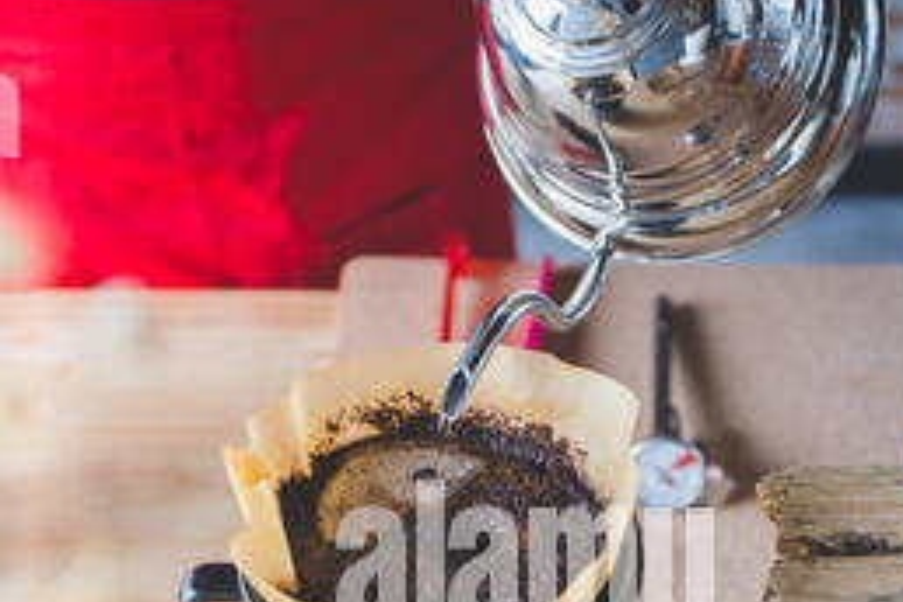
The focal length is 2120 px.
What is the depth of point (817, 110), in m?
0.72
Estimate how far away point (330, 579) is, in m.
0.69
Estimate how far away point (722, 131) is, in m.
0.71
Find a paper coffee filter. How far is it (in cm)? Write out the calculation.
Pixel: (369, 414)
Endpoints: (236, 537), (631, 446)
Size in pixels = √((631 − 236)² + (537 − 446)²) = 405 px
Actual size ≈ 14.0 cm
Depth = focal length × actual size / size in pixels = 2120 × 14.0 / 405 = 73.3 cm
